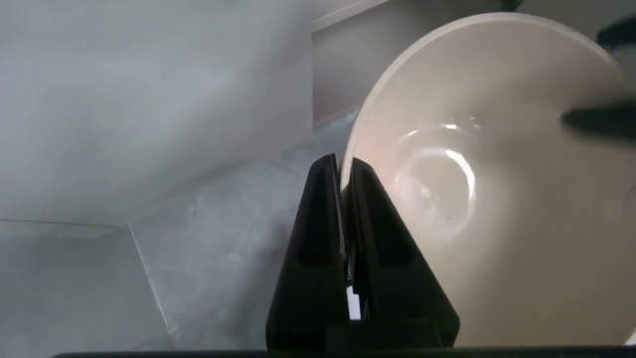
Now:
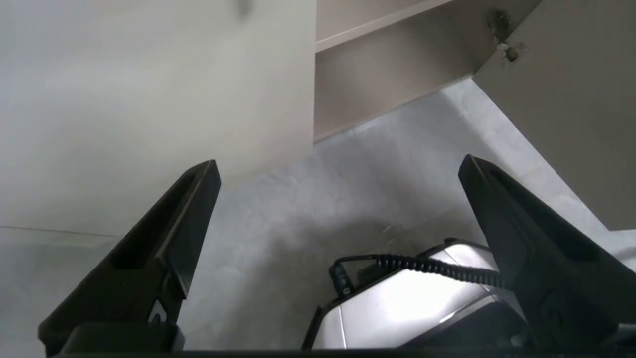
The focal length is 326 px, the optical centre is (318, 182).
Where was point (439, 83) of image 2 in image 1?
hidden
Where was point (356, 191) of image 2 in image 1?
hidden
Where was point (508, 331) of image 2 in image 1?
hidden
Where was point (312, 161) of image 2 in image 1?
[313, 147]
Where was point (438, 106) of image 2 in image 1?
hidden
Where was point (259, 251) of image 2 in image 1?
[262, 238]
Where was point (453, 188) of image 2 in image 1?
hidden
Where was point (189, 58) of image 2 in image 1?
[176, 40]
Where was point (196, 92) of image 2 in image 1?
[186, 77]
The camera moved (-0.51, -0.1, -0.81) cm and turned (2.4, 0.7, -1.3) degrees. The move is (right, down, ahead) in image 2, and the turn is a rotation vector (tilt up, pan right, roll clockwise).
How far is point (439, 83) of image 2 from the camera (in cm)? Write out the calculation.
Match in image 1: hidden, so can't triangulate
Depth ≈ 63.4 cm
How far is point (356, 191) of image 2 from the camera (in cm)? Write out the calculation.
Match in image 1: hidden, so can't triangulate
Depth ≈ 70.6 cm
